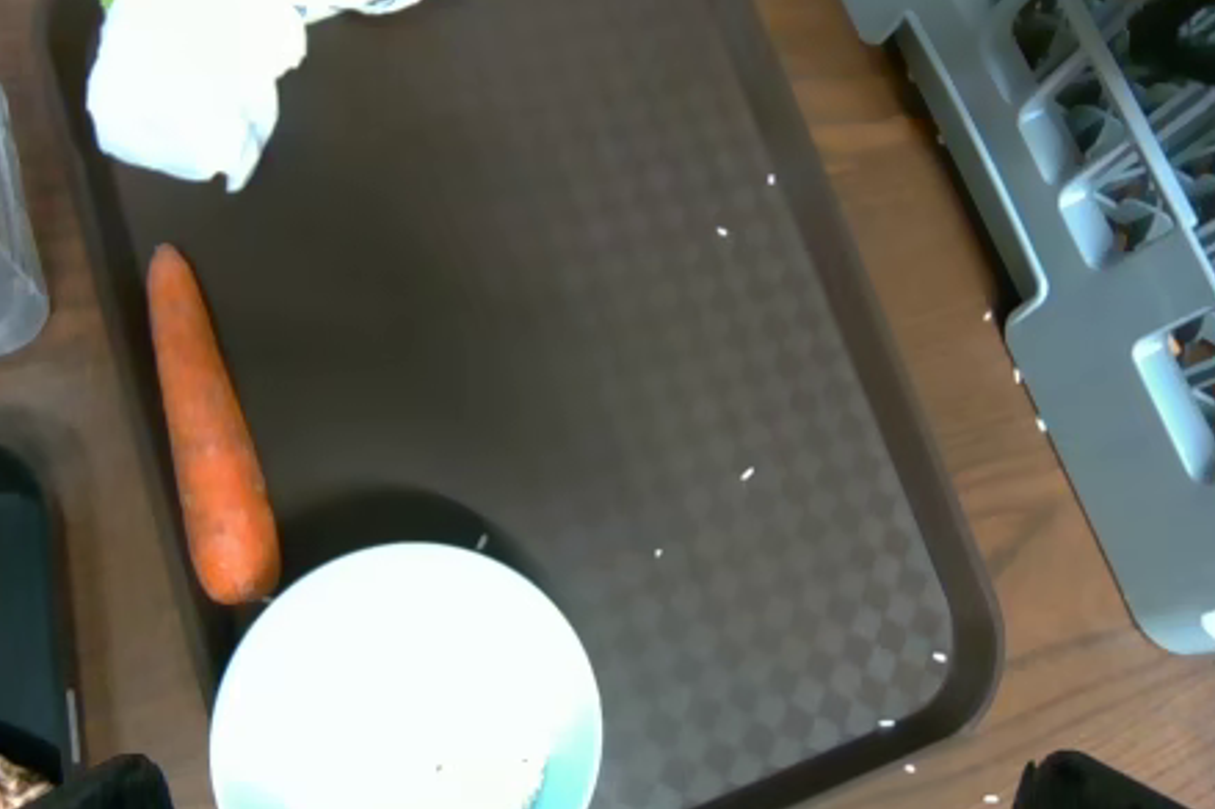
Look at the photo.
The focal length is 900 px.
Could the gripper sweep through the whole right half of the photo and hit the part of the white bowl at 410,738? no
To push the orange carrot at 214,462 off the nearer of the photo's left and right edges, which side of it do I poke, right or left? right
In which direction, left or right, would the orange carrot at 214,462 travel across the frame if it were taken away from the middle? left
